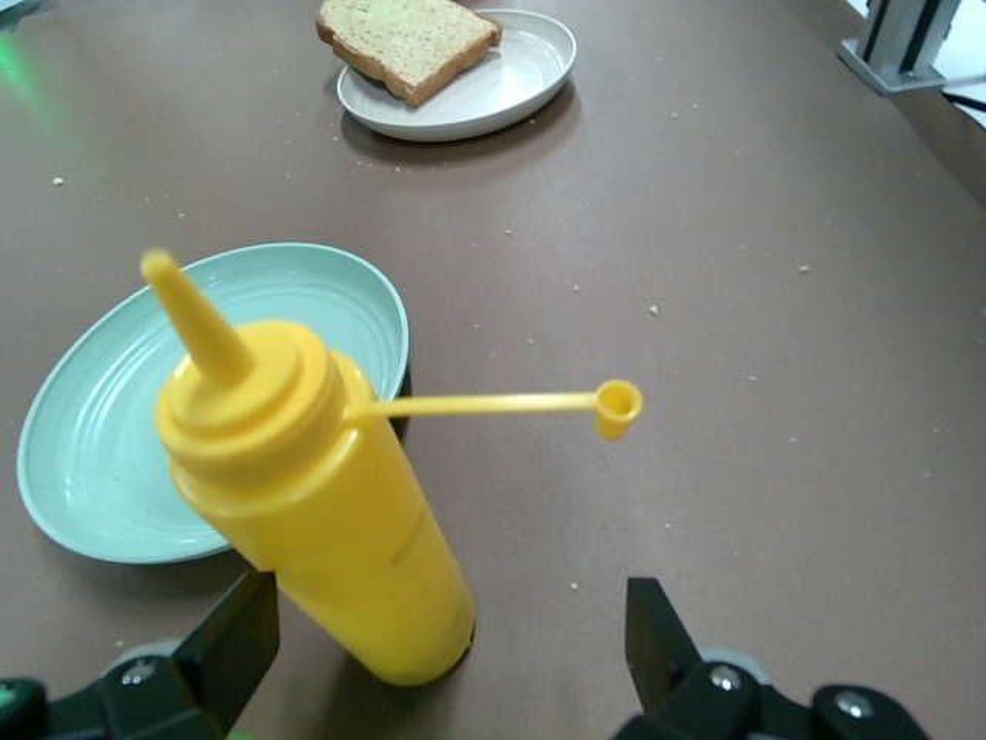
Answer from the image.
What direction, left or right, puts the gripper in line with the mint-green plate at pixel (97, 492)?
Left
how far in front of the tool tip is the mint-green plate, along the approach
113 mm
